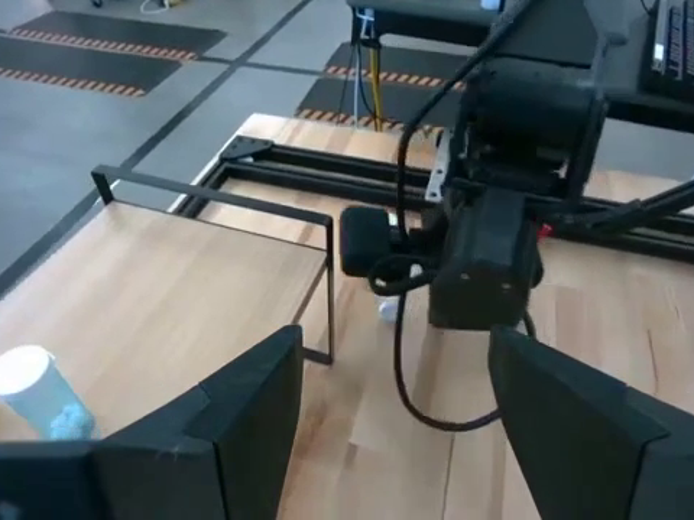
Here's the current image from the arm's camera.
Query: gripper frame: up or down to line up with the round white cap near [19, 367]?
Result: In the tool frame, the vertical direction toward the round white cap near [19, 367] is down.
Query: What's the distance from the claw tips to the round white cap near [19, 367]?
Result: About 19.3 centimetres from the round white cap near [19, 367].
